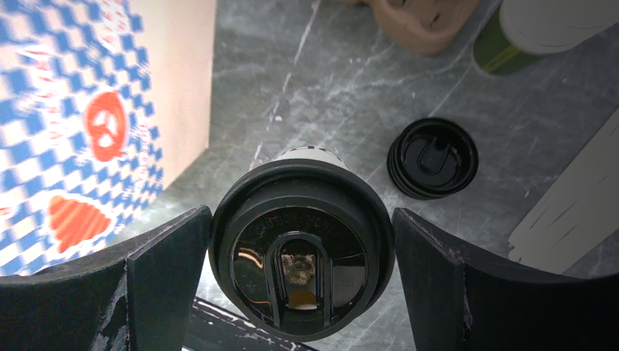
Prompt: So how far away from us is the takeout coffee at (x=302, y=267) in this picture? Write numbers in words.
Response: one hundred thirty-three millimetres

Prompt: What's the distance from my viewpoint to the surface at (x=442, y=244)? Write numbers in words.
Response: ninety-five millimetres

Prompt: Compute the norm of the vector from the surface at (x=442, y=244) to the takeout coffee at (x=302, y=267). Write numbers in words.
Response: sixty-one millimetres

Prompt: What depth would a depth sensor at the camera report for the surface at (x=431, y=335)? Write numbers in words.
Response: ninety-eight millimetres

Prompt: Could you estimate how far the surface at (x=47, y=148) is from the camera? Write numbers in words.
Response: one hundred eighty-three millimetres

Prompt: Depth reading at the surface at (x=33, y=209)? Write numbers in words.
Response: one hundred eighty-three millimetres

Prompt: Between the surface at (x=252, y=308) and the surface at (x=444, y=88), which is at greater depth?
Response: the surface at (x=444, y=88)

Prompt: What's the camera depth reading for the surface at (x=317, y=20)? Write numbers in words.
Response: four hundred twenty-four millimetres

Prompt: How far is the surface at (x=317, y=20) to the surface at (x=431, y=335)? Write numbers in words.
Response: four hundred sixteen millimetres

